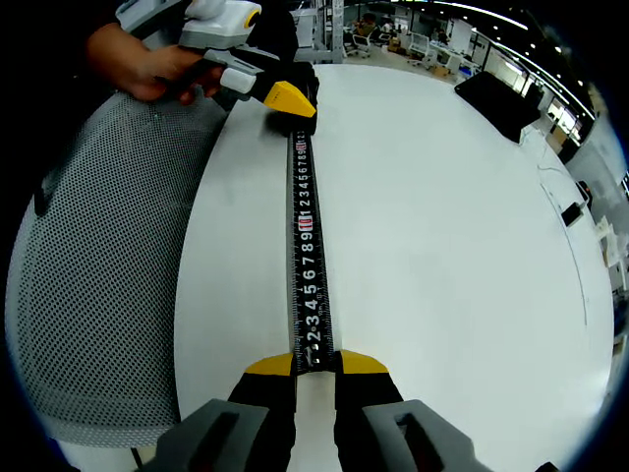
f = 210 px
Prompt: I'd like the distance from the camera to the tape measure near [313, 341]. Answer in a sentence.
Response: Seen from the camera, the tape measure near [313, 341] lies at a depth of 112 mm.

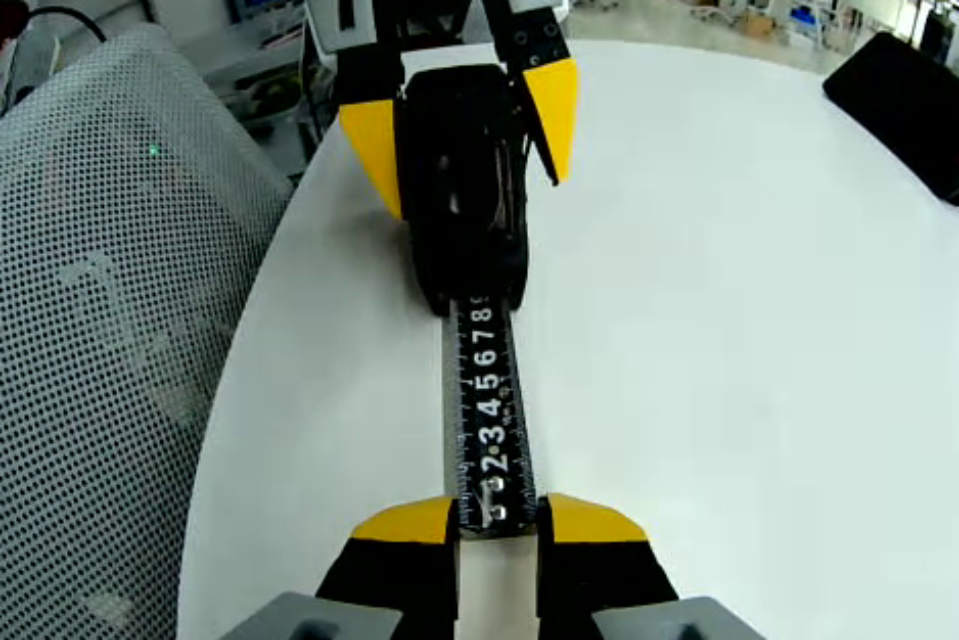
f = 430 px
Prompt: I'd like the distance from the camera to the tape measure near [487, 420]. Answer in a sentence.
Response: Seen from the camera, the tape measure near [487, 420] lies at a depth of 139 mm.

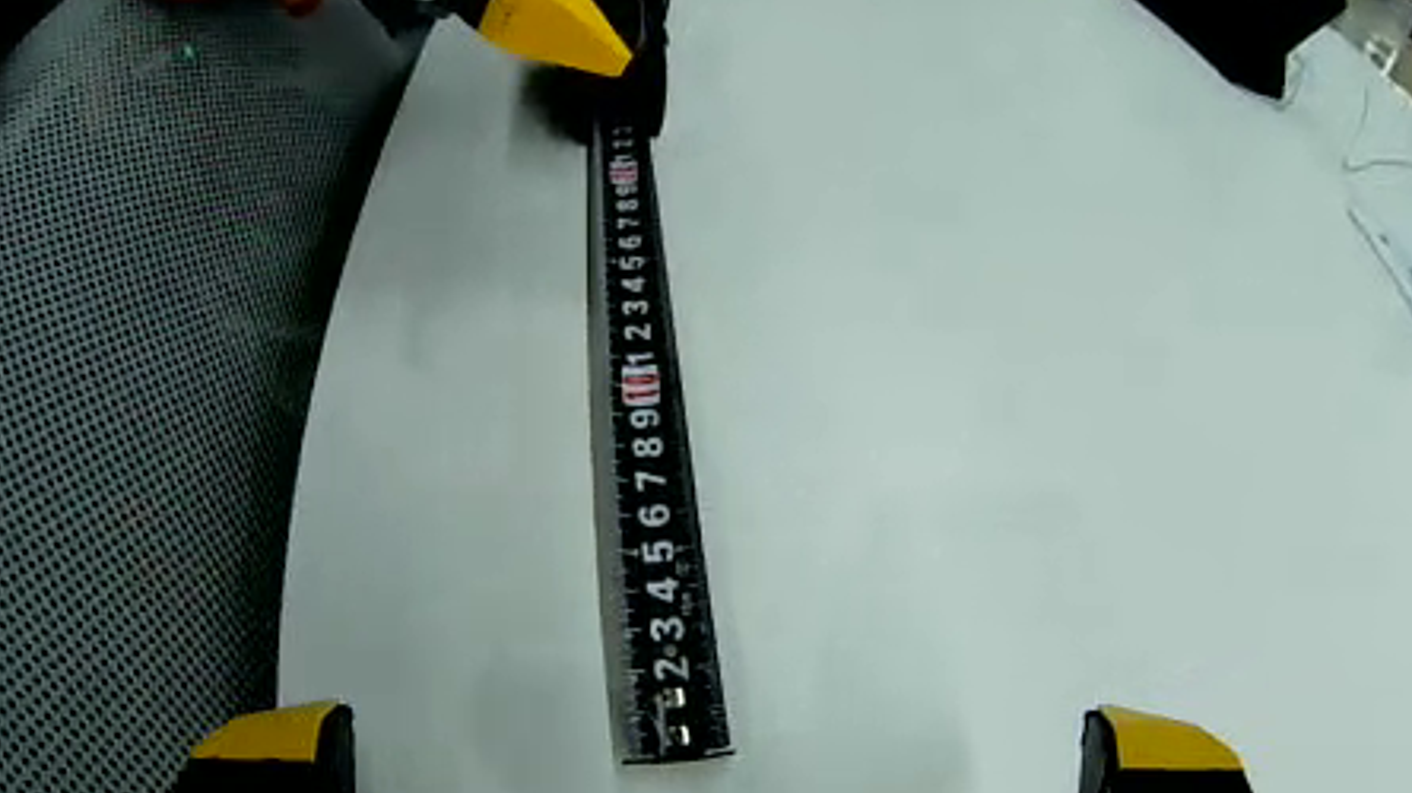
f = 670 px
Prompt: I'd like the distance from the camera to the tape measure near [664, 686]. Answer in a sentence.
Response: Seen from the camera, the tape measure near [664, 686] lies at a depth of 145 mm.

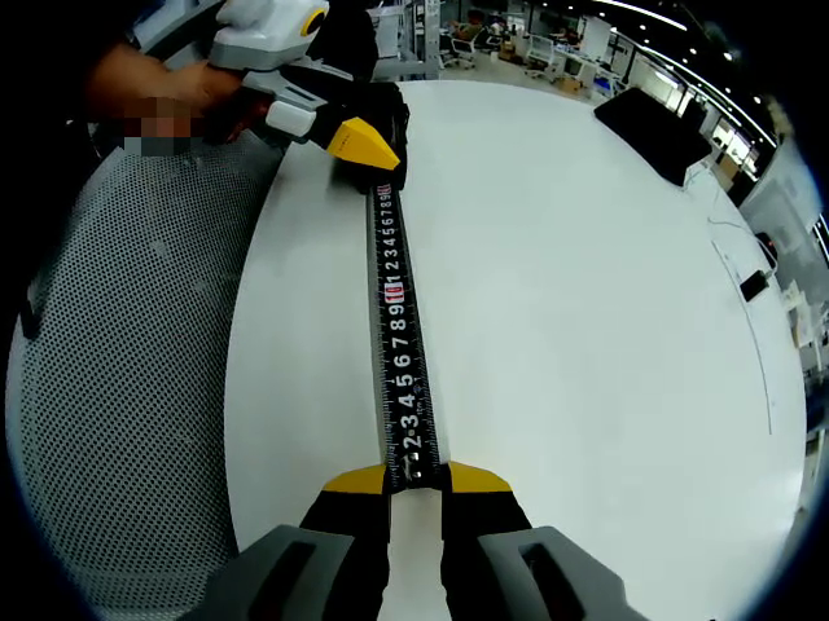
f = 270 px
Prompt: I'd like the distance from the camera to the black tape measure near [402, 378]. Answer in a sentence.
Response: Seen from the camera, the black tape measure near [402, 378] lies at a depth of 126 mm.

